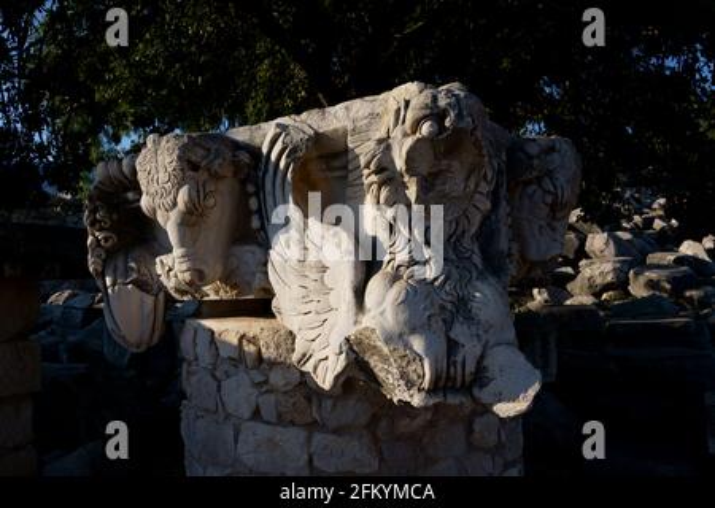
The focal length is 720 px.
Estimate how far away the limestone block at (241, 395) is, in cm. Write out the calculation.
Edges: (241, 372), (241, 418)
Real size ≈ 18.0 cm
Size in pixels = 418 - 372 = 46 px
Distance from the camera = focal length · real size / size in pixels = 720 · 18.0 / 46 = 281.7 cm
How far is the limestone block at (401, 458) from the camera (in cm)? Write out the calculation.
Edges: (381, 455), (417, 455)
Real size ≈ 13.4 cm
Size in pixels = 417 - 381 = 36 px
Distance from the camera = focal length · real size / size in pixels = 720 · 13.4 / 36 = 268.0 cm
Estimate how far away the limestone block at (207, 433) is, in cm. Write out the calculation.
Edges: (188, 405), (188, 467)
Real size ≈ 25.3 cm
Size in pixels = 467 - 405 = 62 px
Distance from the camera = focal length · real size / size in pixels = 720 · 25.3 / 62 = 293.8 cm
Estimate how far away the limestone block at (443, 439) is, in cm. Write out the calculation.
Edges: (424, 441), (466, 441)
Real size ≈ 15.7 cm
Size in pixels = 466 - 424 = 42 px
Distance from the camera = focal length · real size / size in pixels = 720 · 15.7 / 42 = 269.1 cm
